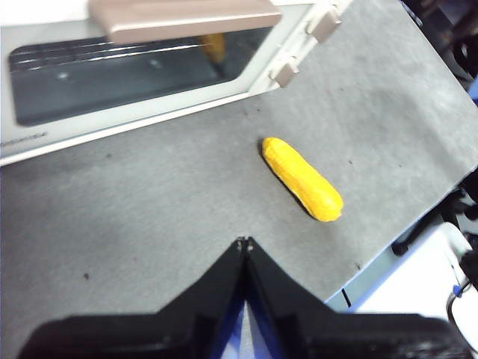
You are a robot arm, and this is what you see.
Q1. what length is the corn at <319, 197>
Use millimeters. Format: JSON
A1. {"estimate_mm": 133}

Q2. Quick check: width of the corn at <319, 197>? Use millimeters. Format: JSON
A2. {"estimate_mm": 40}

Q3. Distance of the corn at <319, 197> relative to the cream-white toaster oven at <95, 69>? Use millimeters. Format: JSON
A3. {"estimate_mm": 284}

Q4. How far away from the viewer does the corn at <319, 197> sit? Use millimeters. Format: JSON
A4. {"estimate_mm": 415}

